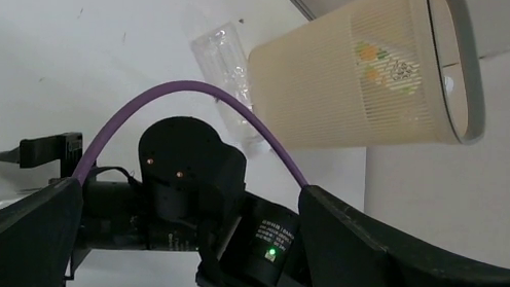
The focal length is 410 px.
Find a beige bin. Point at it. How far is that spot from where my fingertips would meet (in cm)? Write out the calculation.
Where the fingertips would meet: pixel (188, 192), depth: about 14.9 cm
Beige bin: pixel (381, 71), depth: about 53.3 cm
Forward = object depth - fingertip depth = 53.3 - 14.9 = 38.4 cm
Right of the fingertips: about 24.1 cm
Down from the fingertips: about -11.6 cm
Distance = sqrt(forward^2 + right^2 + down^2) = sqrt(38.4^2 + 24.1^2 + (-11.6)^2) = 46.8 cm
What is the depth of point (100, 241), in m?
0.314
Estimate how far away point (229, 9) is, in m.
0.695
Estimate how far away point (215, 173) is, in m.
0.252
